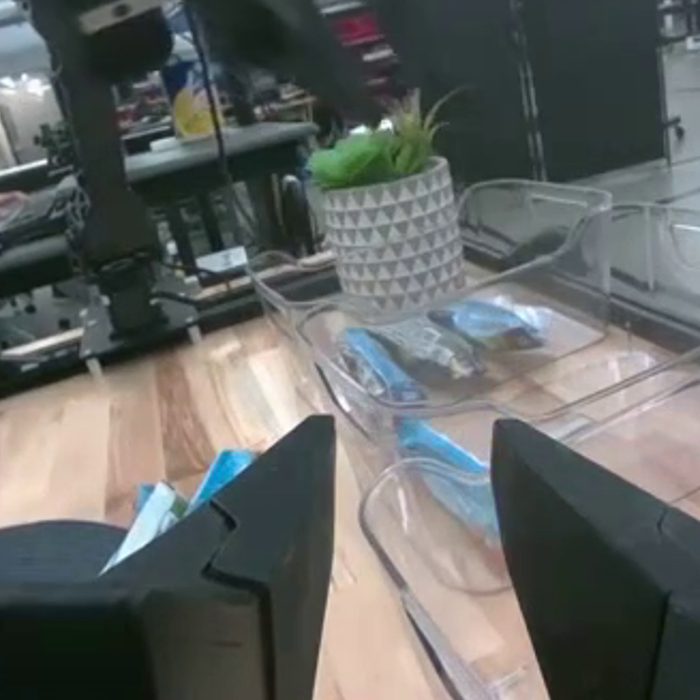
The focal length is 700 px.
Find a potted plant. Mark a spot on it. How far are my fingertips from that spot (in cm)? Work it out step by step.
Where the fingertips would meet: at (414, 439), depth ≈ 10.9 cm
Potted plant: at (382, 176), depth ≈ 66.1 cm
Forward = object depth - fingertip depth = 66.1 - 10.9 = 55.2 cm
Right of the fingertips ≈ 2.3 cm
Down from the fingertips ≈ -15.4 cm
Straight-line distance = sqrt(forward^2 + right^2 + down^2) = sqrt(55.2^2 + 2.3^2 + (-15.4)^2) = 57.4 cm
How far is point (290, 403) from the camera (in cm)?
55.5
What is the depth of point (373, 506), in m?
0.401
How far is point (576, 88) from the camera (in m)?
4.581
